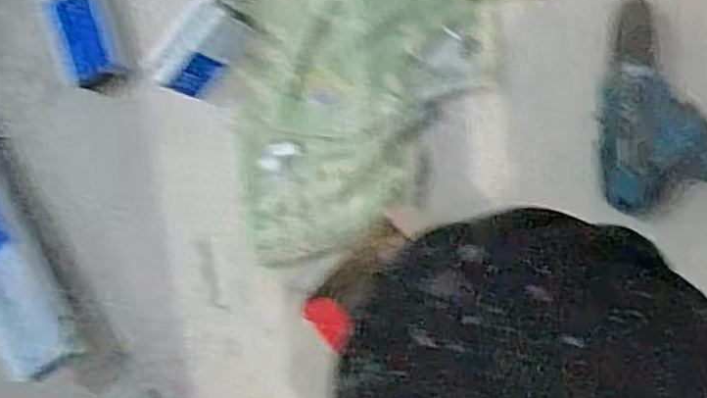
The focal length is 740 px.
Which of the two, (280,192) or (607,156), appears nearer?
(607,156)

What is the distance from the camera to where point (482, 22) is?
686mm

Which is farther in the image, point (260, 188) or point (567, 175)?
point (260, 188)

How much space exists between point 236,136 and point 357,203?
0.462 feet

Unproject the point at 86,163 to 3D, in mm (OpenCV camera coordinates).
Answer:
(-276, -38, 846)

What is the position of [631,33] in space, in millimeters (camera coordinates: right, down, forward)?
(235, -141, 598)

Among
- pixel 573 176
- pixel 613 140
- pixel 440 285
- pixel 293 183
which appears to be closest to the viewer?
pixel 440 285

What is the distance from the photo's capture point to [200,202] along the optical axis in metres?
0.783

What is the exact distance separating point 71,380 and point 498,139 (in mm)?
493

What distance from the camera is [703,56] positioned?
65.1 cm

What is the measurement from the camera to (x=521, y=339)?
1.107 ft

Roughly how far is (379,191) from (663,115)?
0.881 feet

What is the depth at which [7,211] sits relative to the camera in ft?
2.694

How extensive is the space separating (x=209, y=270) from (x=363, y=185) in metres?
0.192

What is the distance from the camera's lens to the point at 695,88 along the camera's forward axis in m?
0.661

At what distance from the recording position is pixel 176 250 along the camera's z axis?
31.67 inches

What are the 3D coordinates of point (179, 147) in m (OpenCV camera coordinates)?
(-0.170, -0.052, 0.789)

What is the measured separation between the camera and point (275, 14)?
733mm

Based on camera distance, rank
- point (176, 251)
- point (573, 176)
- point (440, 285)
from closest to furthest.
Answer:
point (440, 285), point (573, 176), point (176, 251)

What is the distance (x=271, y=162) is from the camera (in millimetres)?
741

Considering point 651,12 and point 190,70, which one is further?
point 190,70

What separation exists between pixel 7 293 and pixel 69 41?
0.255 m

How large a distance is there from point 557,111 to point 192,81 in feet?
1.153
